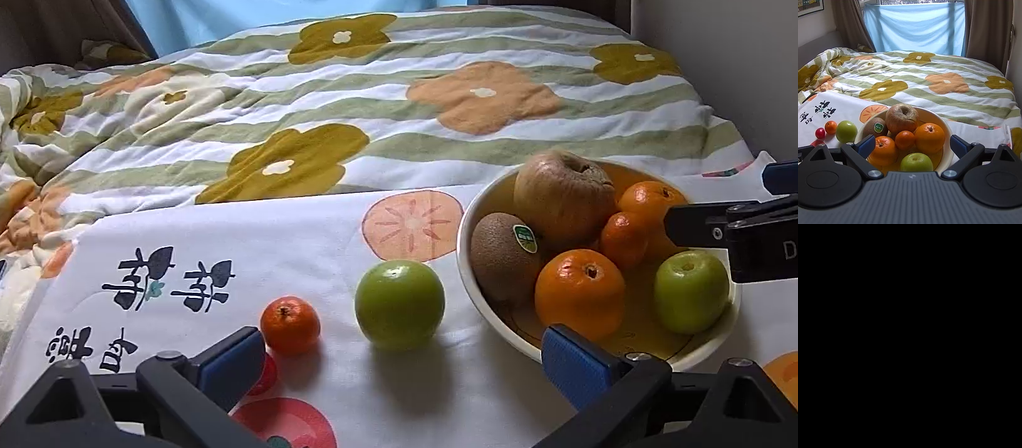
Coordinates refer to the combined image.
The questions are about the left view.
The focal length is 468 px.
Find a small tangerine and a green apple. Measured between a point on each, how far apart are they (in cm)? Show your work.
Small tangerine: at (289, 325), depth ≈ 27.4 cm
Green apple: at (400, 305), depth ≈ 26.2 cm
Offset across the image ≈ 6.8 cm
Depth offset = 27.4 − 26.2 = 1.2 cm
Total distance = √(offset across the image² + depth offset²) = √(6.8² + 1.2²) = 6.9 cm
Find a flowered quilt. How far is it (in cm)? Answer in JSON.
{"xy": [348, 105], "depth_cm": 87.3}
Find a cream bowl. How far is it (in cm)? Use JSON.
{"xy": [470, 274], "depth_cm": 27.9}
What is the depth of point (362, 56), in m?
1.041
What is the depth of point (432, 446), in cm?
23.7
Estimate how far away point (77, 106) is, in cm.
99.3
